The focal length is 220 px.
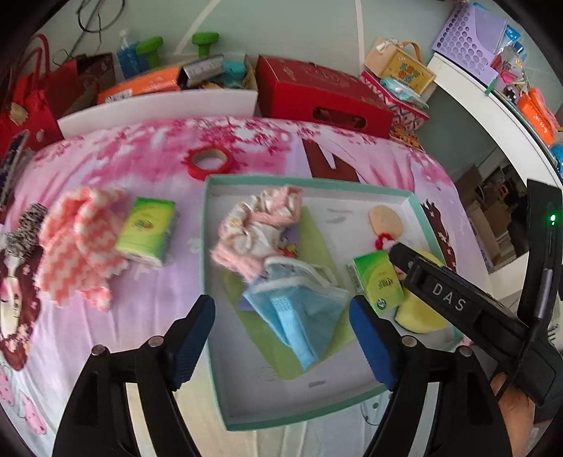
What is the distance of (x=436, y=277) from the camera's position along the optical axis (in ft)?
0.321

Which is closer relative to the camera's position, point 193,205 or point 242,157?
point 193,205

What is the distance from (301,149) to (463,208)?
42.0cm

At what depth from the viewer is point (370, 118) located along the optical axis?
0.439m

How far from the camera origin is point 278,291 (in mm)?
153

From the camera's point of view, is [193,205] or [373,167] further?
[373,167]

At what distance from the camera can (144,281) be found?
0.170m

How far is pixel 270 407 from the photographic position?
0.145 m

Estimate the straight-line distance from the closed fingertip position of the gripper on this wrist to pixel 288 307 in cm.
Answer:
2.3

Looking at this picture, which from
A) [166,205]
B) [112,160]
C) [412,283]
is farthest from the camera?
[112,160]

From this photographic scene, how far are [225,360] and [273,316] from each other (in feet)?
0.200

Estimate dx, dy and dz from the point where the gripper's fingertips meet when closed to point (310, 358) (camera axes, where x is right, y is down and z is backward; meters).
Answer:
(0.024, 0.055, -0.018)

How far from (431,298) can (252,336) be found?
0.141 metres

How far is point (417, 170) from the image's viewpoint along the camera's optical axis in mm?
370

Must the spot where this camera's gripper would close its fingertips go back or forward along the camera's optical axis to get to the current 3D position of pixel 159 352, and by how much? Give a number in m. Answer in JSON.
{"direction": "back", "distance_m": 0.067}

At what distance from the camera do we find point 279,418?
131mm

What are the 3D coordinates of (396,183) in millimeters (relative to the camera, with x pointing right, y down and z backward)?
(200, -101, -327)

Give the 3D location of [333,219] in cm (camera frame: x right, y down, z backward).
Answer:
(6.3, -2.7, -25.2)

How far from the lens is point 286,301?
5.88 inches

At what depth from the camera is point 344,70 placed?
51.9 centimetres

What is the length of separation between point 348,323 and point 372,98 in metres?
0.557

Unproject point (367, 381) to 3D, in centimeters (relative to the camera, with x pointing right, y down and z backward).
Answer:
(8.7, 13.9, -17.1)

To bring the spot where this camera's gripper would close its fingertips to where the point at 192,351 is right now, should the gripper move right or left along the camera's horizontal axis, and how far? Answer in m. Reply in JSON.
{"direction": "left", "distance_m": 0.036}

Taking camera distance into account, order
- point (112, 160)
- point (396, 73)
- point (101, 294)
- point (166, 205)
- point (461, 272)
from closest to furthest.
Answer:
point (101, 294) → point (166, 205) → point (112, 160) → point (461, 272) → point (396, 73)

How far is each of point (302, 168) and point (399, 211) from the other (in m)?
0.163

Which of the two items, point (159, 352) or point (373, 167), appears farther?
point (373, 167)

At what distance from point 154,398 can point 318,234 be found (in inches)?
8.13
